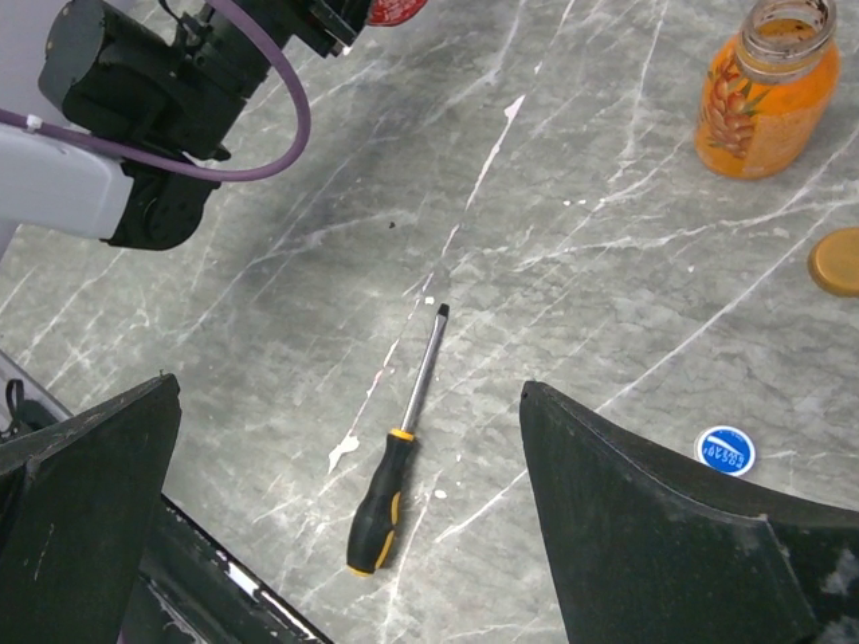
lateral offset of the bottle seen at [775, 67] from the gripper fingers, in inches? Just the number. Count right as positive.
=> 8.2
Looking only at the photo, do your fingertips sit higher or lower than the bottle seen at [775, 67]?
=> Lower
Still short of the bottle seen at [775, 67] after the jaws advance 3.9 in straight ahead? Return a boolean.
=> True
